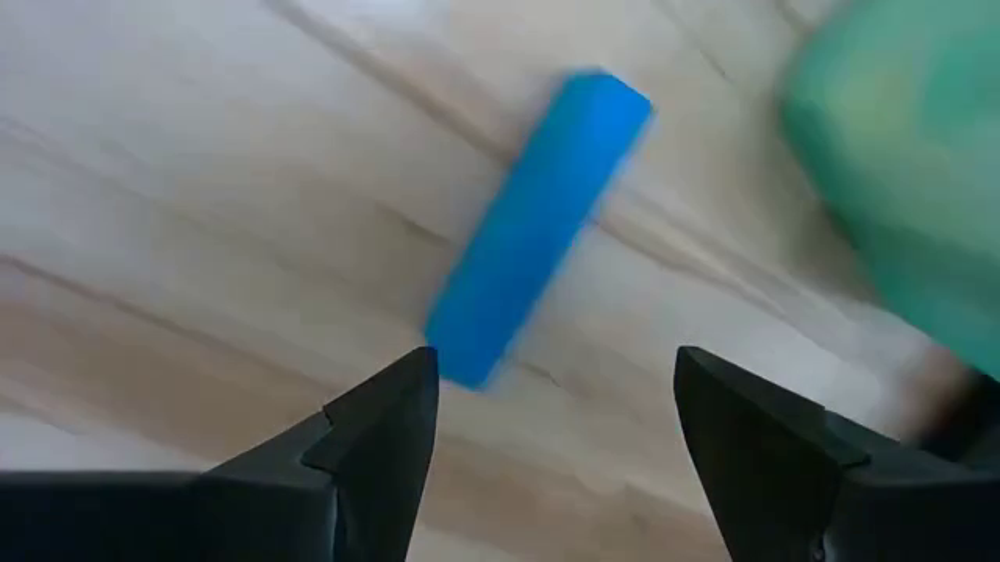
fingers to the long blue block at (585,135) how far
(A) 8.4 cm
(B) 3.9 cm
(C) 5.7 cm
(D) 2.6 cm
=> C
